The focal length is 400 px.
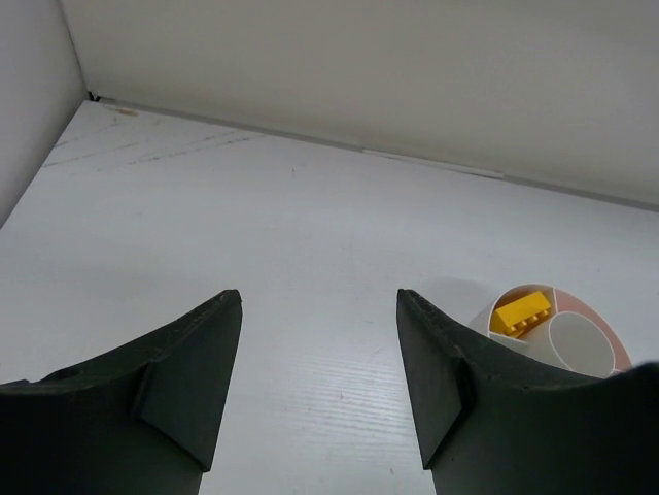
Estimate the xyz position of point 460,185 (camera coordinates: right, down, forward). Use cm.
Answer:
(19.3, -10.2, 60.6)

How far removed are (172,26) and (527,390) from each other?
1.827 ft

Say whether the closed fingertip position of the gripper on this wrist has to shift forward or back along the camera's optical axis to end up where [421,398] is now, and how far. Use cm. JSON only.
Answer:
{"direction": "back", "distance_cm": 4.2}

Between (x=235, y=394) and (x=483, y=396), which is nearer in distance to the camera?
(x=483, y=396)

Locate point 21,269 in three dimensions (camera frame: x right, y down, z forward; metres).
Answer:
(-0.309, 0.016, 0.395)

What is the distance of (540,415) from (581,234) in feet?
2.163

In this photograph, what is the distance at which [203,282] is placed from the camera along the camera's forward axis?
0.429 meters

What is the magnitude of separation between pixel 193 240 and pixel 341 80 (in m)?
0.282

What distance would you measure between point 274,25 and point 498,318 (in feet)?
1.341

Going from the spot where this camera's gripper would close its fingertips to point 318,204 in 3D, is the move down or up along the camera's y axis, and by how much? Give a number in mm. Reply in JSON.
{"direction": "up", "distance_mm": 79}

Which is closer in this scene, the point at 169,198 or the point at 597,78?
the point at 169,198

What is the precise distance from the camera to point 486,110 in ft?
1.834

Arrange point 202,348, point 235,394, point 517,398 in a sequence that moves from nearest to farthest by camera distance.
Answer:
point 517,398
point 202,348
point 235,394

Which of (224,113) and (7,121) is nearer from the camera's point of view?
(7,121)

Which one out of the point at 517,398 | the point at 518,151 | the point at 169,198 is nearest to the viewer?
the point at 517,398

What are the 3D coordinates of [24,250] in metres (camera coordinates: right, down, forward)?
(-0.314, -0.003, 0.406)

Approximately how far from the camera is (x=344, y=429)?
377 millimetres

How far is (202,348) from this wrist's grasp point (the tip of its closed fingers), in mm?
53

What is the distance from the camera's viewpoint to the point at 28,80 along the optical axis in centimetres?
43.1

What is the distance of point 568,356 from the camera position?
0.375 m

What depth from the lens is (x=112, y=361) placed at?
8.3 cm

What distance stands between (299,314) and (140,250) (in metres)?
0.185

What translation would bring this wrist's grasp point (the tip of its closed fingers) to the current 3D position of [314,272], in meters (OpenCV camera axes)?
(-0.015, 0.006, 0.316)

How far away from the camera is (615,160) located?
0.624 metres

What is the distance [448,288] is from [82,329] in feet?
1.301

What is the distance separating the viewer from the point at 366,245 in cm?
50.4

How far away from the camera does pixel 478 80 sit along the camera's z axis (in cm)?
52.1
